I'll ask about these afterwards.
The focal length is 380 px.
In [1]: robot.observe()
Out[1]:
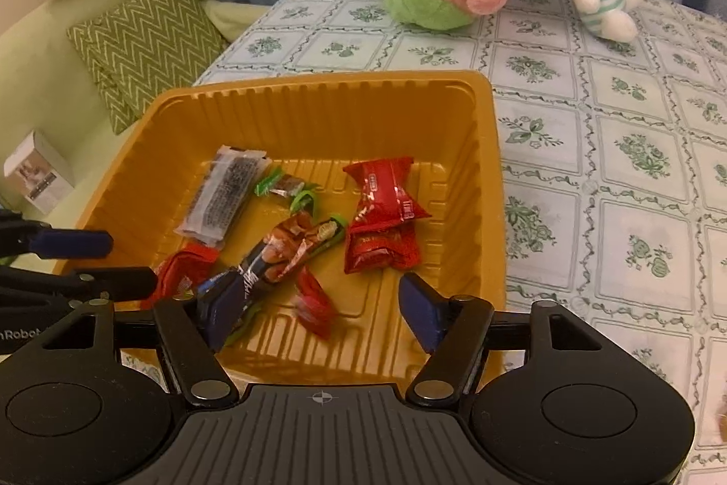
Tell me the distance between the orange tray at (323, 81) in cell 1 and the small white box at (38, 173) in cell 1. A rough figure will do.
around 978 mm
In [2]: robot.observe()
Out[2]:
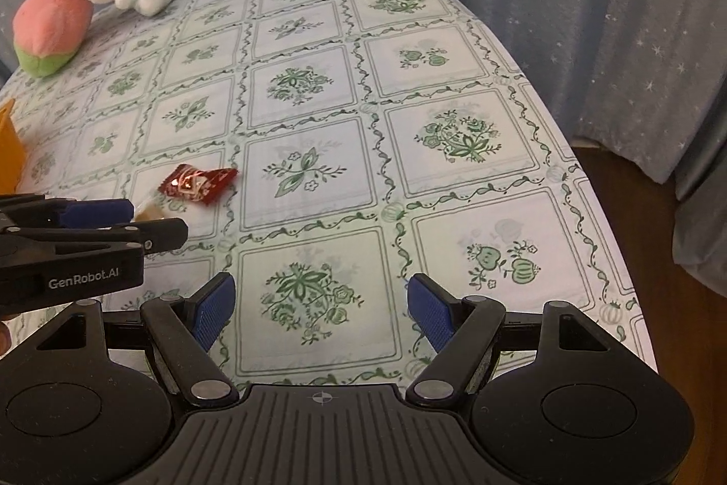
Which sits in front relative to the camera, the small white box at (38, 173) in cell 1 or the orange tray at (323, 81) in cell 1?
the orange tray
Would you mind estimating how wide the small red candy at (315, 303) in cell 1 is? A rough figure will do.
around 22 mm
